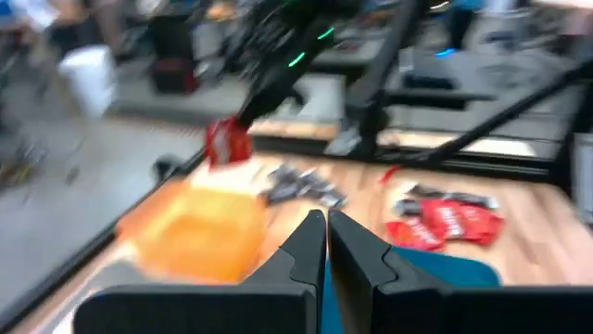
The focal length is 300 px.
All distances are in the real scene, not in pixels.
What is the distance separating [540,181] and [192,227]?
2.146ft

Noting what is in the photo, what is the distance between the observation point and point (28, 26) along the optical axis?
285.7cm

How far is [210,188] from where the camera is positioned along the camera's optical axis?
492 millimetres

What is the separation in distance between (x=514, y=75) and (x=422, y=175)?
3.658 m

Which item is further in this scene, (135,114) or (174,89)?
(174,89)

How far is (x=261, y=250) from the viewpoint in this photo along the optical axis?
455mm

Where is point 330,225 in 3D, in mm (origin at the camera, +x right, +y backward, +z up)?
(10, -92, -17)

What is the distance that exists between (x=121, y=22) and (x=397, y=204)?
486.6 cm

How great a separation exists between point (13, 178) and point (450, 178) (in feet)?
10.078

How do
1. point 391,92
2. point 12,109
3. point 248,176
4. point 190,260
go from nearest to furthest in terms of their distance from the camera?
1. point 190,260
2. point 248,176
3. point 391,92
4. point 12,109

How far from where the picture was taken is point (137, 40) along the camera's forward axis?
13.918 feet

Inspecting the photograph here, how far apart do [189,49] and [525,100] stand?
4.045 metres

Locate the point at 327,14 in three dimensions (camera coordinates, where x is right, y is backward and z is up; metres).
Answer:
(0.041, -0.433, 0.225)

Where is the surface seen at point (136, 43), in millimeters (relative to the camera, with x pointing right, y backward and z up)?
(-2332, -4269, 1816)

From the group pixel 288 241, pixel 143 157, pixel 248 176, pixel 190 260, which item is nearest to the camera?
pixel 288 241

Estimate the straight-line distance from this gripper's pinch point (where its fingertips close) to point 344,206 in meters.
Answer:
0.439

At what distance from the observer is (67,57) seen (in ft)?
10.943

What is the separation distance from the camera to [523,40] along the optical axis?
3503 millimetres

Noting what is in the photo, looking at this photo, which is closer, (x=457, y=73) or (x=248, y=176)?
(x=248, y=176)

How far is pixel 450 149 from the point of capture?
60.6 centimetres

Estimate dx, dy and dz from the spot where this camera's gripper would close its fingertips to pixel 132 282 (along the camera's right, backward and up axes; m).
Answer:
(-0.207, -0.242, -0.114)

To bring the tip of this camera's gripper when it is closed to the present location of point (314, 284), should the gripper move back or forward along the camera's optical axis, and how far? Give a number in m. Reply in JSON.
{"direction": "back", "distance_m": 0.052}

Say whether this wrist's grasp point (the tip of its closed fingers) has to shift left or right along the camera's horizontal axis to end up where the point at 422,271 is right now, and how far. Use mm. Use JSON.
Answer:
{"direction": "right", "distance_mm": 16}

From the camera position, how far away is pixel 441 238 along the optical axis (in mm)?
451

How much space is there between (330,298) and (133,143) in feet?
9.761

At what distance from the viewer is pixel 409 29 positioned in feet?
1.869

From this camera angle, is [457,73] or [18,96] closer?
[457,73]
